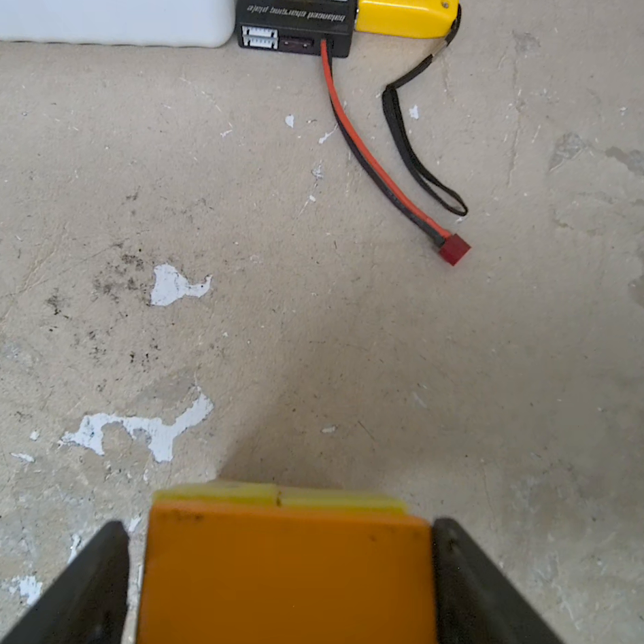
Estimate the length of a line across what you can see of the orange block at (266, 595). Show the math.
Real span ≈ 5.5 cm
Endpoints: (142, 588), (434, 606)
Span in the image = √((434 - 142)² + (606 - 588)²) = 293 px
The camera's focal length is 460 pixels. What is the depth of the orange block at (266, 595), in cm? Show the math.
Depth = focal length × real span / span in the image = 460 × 5.5 / 293 = 8.6 cm
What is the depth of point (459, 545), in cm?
8.4
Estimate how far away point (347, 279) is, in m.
0.234
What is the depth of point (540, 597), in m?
0.192
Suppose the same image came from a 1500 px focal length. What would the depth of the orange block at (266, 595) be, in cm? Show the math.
Depth = focal length × real span / span in the image = 1500 × 5.5 / 293 = 28.2 cm
